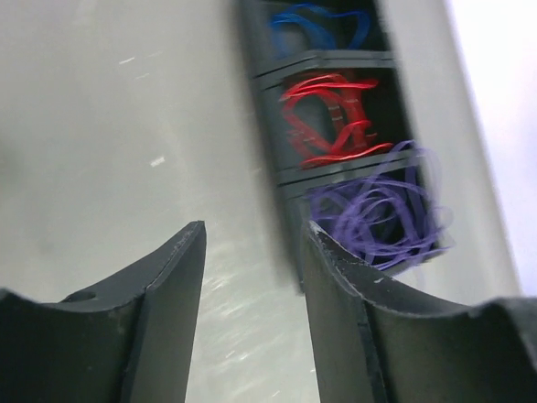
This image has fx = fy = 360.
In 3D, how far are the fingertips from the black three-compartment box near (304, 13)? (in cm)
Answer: 41.2 centimetres
